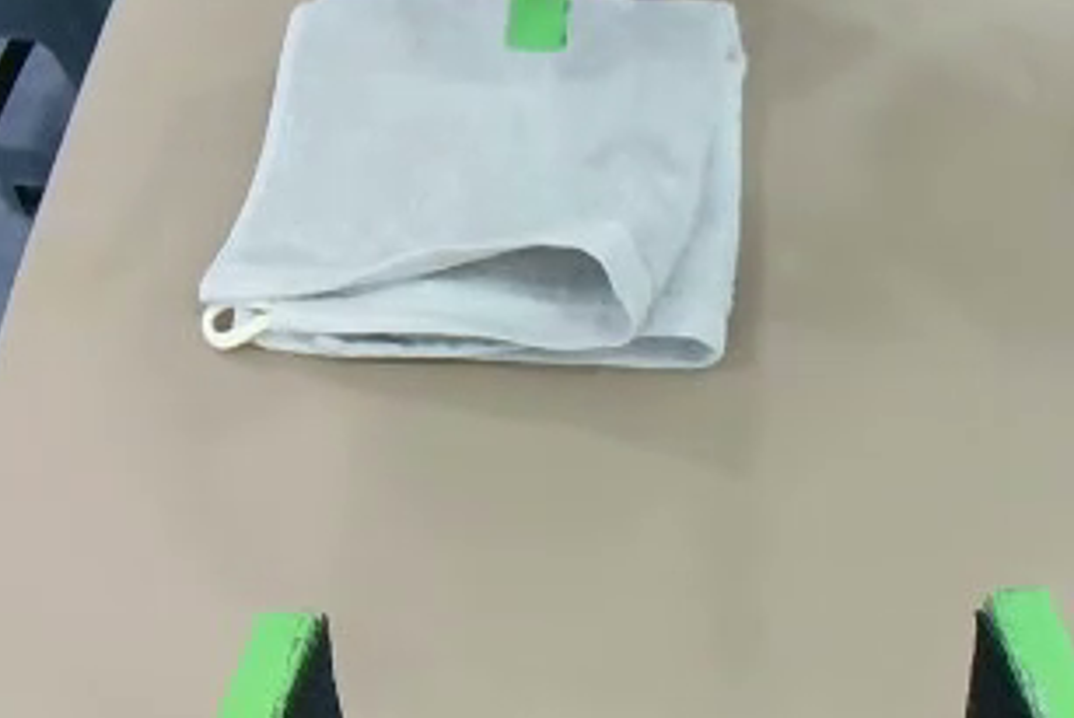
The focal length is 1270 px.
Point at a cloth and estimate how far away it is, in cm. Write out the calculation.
Location: (467, 197)
Opposite edges: (257, 169), (740, 186)
Span in pixels = √((740 - 257)² + (186 - 169)²) = 483 px
Physical span ≈ 20.2 cm
Depth = focal length × physical span / span in pixels = 1270 × 20.2 / 483 = 53.1 cm
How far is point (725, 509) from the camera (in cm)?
43.7
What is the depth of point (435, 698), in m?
0.405
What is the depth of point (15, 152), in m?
1.569
